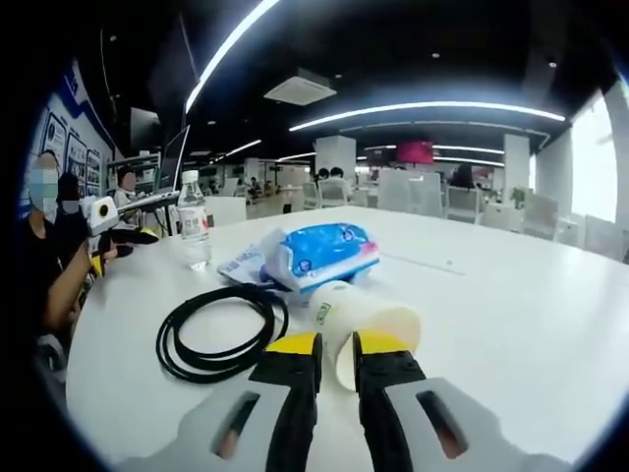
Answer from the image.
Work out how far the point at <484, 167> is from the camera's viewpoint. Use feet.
14.0 ft
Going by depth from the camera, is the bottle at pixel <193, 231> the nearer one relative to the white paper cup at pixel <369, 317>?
nope
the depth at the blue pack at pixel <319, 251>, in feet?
0.8 ft
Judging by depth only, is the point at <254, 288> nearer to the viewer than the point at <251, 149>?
yep
